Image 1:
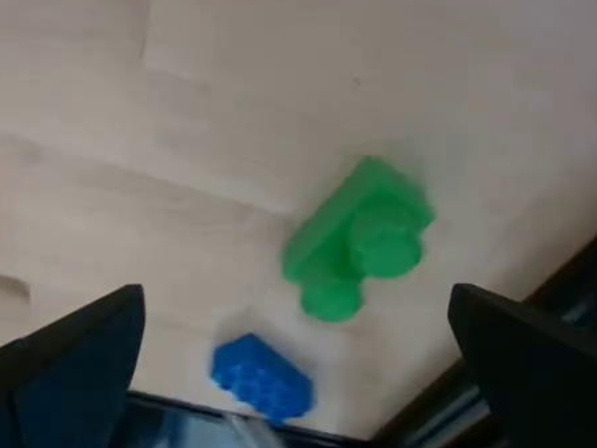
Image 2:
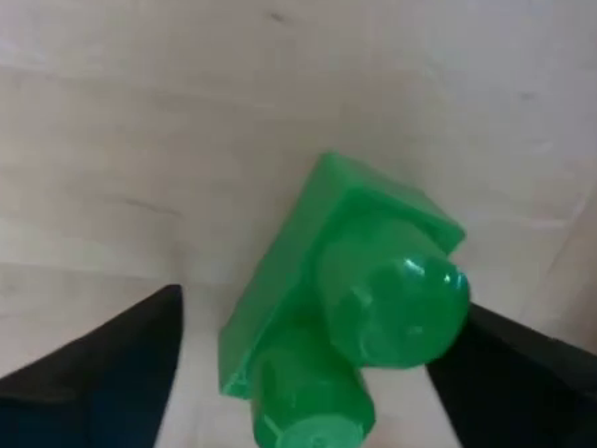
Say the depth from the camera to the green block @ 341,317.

~7.3 cm.

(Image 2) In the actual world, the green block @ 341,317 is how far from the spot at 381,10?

~5.9 cm.

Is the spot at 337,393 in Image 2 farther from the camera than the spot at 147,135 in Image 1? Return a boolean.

False

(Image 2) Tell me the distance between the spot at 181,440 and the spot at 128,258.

~7.2 cm.

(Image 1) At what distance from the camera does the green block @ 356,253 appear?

~16.2 cm.

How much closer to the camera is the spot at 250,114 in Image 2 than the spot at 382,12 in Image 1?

4.6 cm.

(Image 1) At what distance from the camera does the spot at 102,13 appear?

~13.5 cm.

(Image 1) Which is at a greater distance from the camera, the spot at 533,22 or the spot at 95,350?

The spot at 533,22.

